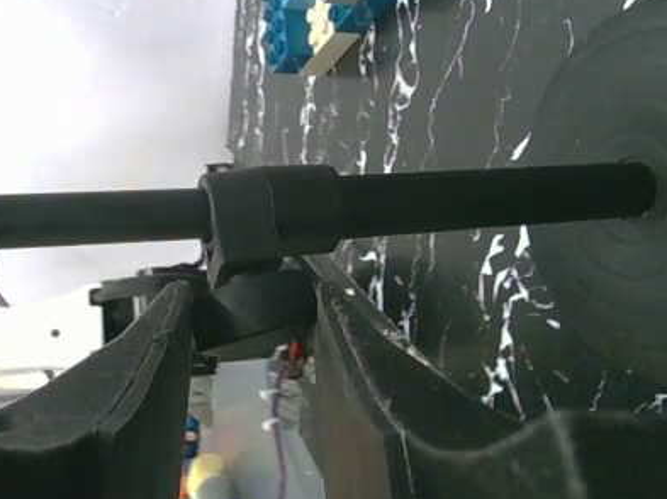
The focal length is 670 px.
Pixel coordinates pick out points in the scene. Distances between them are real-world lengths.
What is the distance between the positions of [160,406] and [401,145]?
0.31 metres

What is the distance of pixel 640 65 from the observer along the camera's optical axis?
0.668 ft

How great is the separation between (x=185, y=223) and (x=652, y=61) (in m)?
0.14

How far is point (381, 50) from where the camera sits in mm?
390

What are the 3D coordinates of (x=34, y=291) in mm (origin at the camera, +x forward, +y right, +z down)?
(766, -357, 51)

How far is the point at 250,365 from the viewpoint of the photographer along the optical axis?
26.82 inches

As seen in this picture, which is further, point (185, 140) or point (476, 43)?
point (185, 140)

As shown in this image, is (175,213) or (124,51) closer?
(175,213)

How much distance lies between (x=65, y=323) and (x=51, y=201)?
0.37m

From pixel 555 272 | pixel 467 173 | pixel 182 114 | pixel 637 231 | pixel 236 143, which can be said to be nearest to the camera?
pixel 467 173

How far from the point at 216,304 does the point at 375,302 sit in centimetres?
27.3

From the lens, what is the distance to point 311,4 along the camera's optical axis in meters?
0.43

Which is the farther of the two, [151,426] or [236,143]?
[236,143]

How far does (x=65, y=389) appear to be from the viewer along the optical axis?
8.4 cm

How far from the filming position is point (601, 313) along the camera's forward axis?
0.755ft

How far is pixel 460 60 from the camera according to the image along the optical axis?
0.32 meters

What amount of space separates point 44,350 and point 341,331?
42.2 centimetres

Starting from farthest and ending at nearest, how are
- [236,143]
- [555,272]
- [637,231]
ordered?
1. [236,143]
2. [555,272]
3. [637,231]

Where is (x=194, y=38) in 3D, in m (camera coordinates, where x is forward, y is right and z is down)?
(0.722, -0.156, -0.236)

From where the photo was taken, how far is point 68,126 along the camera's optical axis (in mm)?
711

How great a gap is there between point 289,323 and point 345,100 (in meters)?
0.32

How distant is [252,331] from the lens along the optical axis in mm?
138

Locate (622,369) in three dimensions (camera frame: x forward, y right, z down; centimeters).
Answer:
(23.7, 9.7, 4.0)
